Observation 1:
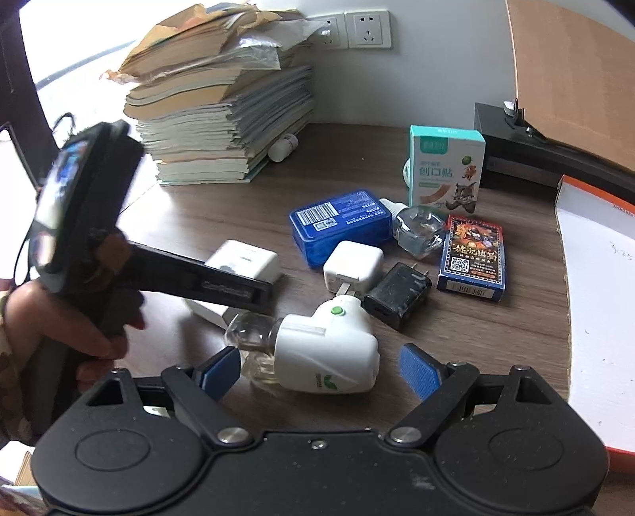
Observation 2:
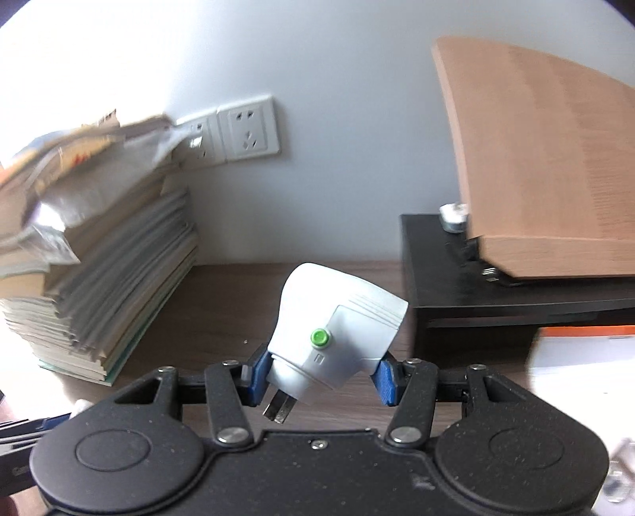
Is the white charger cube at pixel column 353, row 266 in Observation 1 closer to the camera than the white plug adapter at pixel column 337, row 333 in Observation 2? No.
